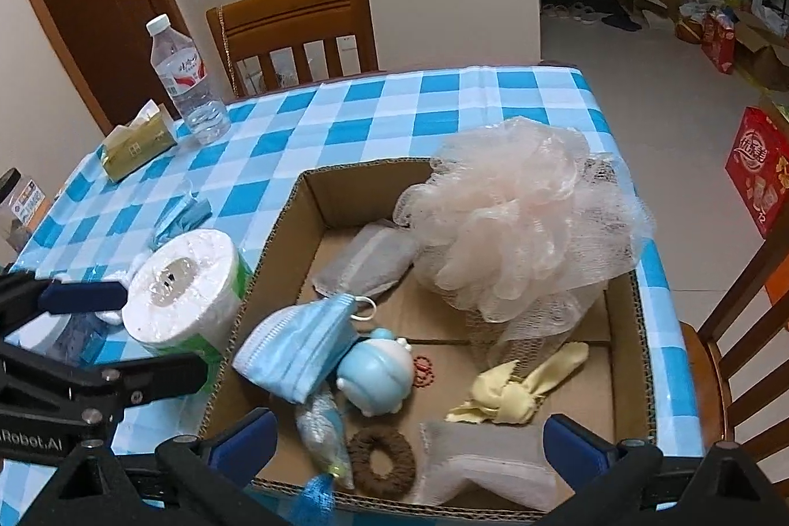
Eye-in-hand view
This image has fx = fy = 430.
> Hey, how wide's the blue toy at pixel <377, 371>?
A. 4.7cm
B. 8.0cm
A
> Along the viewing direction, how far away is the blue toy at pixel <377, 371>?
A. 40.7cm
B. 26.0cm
B
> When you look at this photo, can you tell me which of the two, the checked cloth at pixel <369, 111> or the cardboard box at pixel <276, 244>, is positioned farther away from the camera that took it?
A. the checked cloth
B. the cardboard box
A
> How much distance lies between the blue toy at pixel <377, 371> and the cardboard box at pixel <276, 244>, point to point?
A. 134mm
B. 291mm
A
